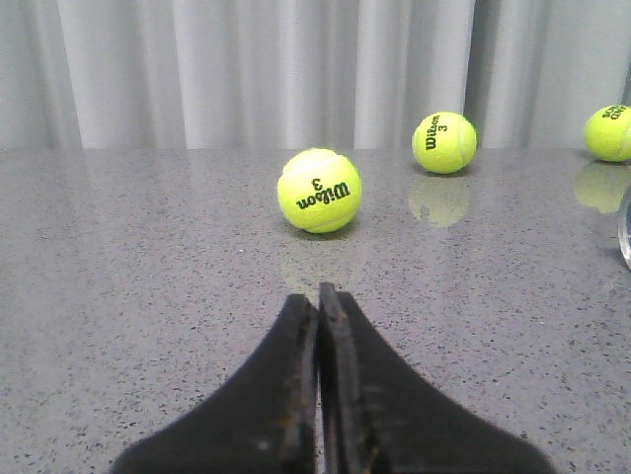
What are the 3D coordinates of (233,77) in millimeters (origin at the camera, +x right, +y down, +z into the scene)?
(-109, -212, 636)

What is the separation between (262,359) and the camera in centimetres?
8.8

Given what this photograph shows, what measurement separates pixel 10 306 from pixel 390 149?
479 mm

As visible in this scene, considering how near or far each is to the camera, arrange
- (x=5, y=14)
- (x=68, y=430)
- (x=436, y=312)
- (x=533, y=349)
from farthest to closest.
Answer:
(x=5, y=14) → (x=436, y=312) → (x=533, y=349) → (x=68, y=430)

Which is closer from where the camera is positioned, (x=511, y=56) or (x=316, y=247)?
(x=316, y=247)

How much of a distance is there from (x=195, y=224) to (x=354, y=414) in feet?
1.19

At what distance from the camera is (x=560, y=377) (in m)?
0.24

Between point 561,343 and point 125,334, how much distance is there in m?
0.24

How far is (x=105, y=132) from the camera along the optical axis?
2.151 feet

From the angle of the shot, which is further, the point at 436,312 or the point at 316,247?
the point at 316,247

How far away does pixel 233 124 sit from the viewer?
0.66 meters

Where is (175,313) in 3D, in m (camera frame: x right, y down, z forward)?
(-0.084, 0.046, 0.293)

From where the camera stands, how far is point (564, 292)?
309mm

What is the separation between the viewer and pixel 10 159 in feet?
2.06

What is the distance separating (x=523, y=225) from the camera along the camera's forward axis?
0.41 m

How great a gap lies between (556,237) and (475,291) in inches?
4.71

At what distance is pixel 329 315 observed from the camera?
107 mm

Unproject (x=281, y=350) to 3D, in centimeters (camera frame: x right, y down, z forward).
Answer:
(-0.6, 2.1, 9.1)

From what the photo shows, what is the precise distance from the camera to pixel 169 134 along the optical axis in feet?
2.19

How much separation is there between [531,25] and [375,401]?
654 millimetres

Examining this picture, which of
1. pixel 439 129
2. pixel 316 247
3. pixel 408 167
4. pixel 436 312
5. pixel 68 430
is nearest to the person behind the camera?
pixel 68 430

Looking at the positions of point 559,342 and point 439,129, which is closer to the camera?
point 559,342

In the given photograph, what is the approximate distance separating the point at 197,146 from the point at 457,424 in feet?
2.08
